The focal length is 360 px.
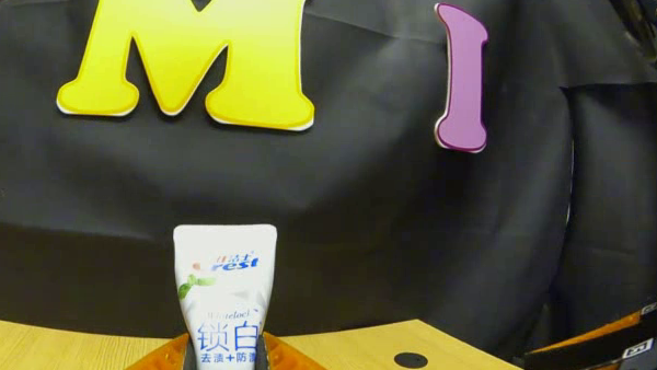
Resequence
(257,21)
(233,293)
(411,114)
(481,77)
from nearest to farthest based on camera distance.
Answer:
(233,293) → (257,21) → (411,114) → (481,77)

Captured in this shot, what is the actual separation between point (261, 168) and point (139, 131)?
155mm

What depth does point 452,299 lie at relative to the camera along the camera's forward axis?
0.574 meters

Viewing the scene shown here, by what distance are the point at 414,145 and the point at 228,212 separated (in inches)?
11.49

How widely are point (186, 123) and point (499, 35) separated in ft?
2.104

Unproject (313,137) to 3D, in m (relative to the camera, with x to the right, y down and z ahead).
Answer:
(-0.018, -0.069, 0.443)

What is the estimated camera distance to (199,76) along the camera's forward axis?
384 millimetres

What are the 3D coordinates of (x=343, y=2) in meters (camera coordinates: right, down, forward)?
(0.043, -0.322, 0.479)

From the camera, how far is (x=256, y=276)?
136 millimetres

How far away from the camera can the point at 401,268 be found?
0.512 m

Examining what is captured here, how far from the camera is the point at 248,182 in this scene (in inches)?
15.86

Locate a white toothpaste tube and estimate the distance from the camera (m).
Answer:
[225, 309], 0.125 m

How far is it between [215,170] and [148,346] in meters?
0.255

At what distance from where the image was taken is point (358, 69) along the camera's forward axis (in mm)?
476

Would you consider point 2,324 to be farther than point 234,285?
Yes

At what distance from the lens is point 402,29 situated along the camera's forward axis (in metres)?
0.514

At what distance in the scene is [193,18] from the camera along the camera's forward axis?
1.247 feet

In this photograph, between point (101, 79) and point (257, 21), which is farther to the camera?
point (257, 21)
